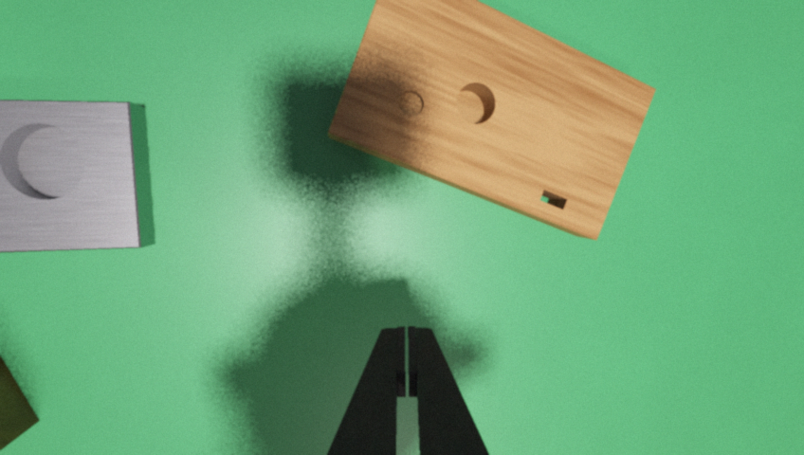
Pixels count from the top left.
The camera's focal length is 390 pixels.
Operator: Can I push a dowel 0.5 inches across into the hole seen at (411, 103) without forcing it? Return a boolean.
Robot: False
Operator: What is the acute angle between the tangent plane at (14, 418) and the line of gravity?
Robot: 0 deg.
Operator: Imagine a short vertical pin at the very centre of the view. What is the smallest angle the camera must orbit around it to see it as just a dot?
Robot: 10 deg.
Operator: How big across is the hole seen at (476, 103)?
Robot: 0.6 inches.
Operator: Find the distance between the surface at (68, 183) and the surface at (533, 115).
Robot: 6.2 inches.
